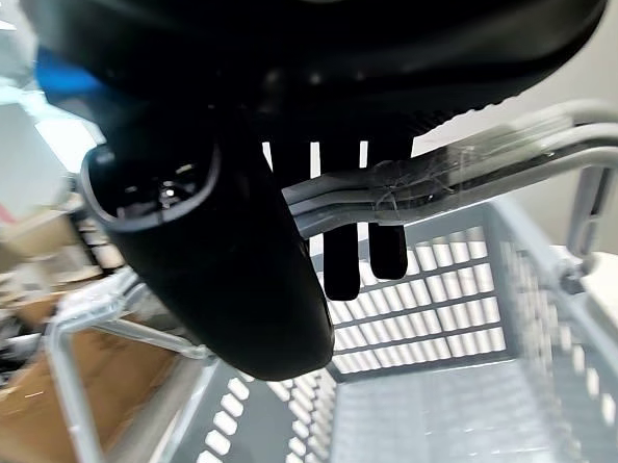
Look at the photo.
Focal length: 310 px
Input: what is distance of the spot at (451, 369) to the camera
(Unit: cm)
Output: Looks like 35 centimeters.
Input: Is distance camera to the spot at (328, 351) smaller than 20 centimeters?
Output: Yes
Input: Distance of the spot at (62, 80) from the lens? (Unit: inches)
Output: Around 2 inches.
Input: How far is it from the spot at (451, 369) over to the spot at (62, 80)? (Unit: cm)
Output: approx 41 centimeters
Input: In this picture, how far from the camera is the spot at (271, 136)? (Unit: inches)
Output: Roughly 3 inches from the viewpoint.
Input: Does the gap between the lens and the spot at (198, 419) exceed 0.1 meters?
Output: Yes
